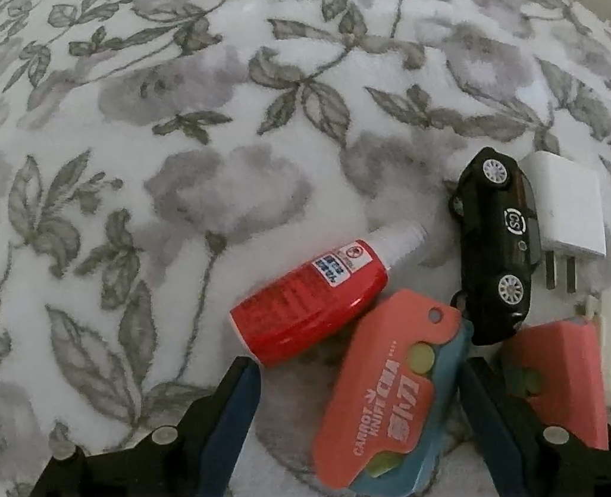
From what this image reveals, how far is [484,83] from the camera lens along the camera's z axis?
164 millimetres

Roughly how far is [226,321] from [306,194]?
0.192 ft

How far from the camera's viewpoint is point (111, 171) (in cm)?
14.8

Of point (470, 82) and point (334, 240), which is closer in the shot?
point (334, 240)

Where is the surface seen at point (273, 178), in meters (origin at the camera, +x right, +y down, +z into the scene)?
(-0.013, -0.028, 0.148)

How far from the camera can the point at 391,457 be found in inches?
3.90

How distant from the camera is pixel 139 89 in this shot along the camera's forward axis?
15.5 cm

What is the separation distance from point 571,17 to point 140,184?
0.343 metres

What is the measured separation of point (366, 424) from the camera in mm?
101

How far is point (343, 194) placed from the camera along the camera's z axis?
14.6cm

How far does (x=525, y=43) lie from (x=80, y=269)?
0.931 feet

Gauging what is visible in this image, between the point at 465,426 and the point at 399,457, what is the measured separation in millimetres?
38

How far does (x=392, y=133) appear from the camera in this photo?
0.156 metres

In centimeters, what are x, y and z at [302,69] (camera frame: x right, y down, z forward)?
(-0.4, -8.6, 16.0)

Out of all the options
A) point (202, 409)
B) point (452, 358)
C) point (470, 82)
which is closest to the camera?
point (202, 409)

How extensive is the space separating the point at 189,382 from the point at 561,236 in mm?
152

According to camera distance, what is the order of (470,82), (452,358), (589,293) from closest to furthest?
(452,358) < (589,293) < (470,82)

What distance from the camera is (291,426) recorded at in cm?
12.0

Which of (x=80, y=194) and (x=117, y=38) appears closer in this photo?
(x=80, y=194)

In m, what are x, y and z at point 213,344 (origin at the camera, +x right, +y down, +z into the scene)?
(-0.034, 0.035, 0.128)

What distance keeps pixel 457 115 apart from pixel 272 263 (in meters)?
0.113

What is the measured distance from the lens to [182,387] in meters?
0.123

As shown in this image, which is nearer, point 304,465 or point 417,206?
point 304,465
